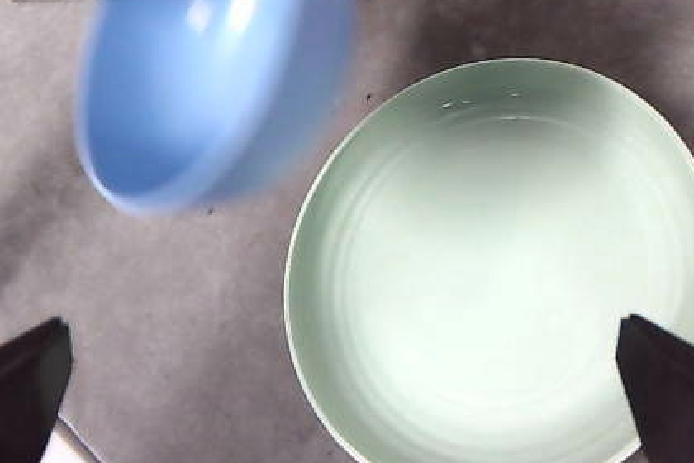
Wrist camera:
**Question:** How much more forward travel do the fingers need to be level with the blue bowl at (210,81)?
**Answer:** 247 mm

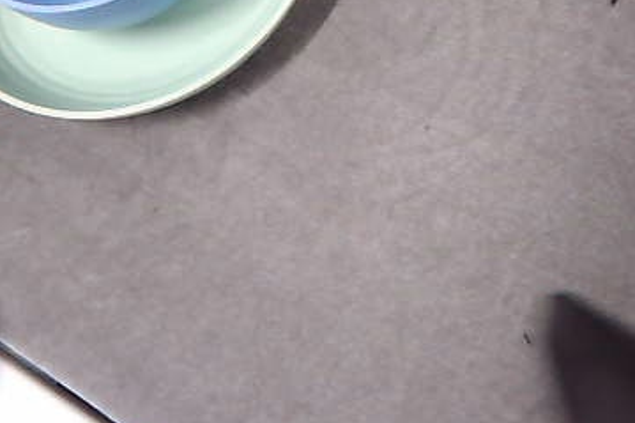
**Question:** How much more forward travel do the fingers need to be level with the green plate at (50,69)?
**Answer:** 269 mm

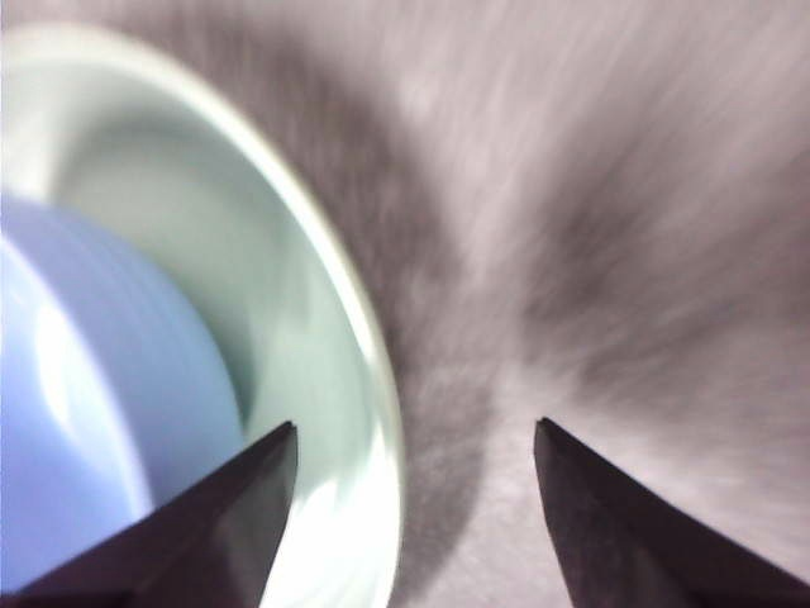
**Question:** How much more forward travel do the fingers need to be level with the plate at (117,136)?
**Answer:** 72 mm

